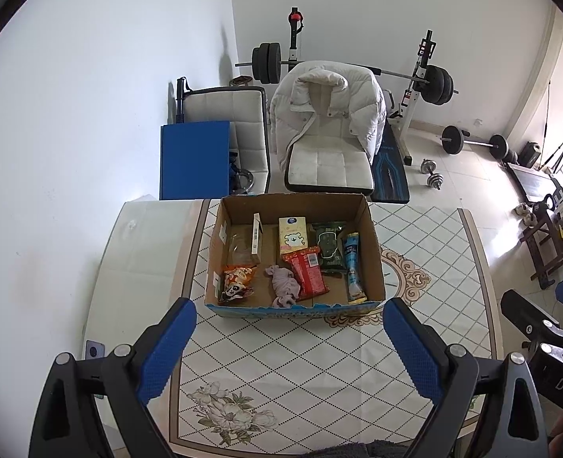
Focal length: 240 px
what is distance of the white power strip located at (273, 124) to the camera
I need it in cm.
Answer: There isn't a white power strip in this view.
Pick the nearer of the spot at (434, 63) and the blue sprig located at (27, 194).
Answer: I can't answer that: there isn't a blue sprig in the photo.
